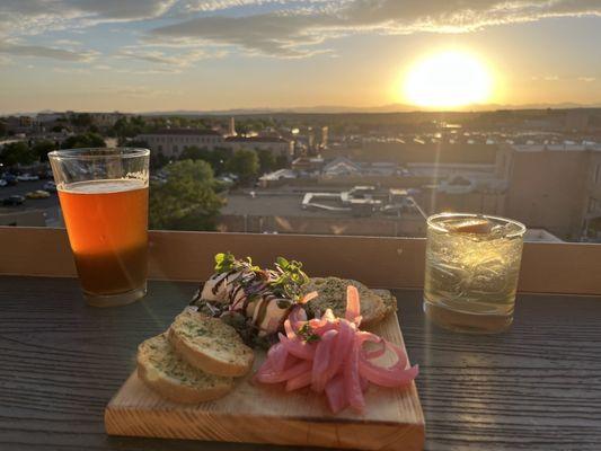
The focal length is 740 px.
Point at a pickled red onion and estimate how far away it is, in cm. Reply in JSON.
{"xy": [333, 357], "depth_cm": 49.5}
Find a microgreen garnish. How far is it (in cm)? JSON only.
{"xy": [233, 264], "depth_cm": 62.5}
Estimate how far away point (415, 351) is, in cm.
57.6
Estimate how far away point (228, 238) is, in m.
0.717
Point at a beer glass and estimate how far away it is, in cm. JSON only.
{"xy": [106, 219], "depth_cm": 63.7}
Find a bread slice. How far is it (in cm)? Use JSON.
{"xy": [177, 374], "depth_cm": 50.0}
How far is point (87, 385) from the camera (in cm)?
52.3
